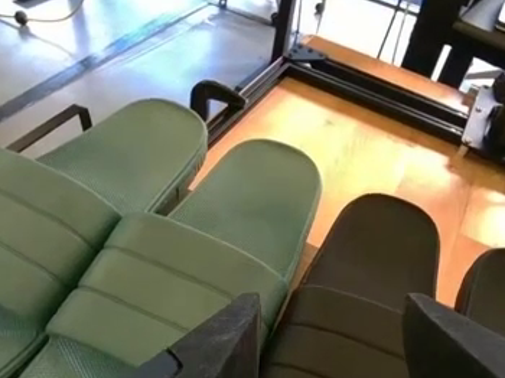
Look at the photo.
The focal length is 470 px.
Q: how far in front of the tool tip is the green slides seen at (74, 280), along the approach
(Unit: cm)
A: 9.4 cm
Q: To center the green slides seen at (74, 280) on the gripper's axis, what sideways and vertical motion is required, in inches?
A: 4.3 in left / 1.5 in down
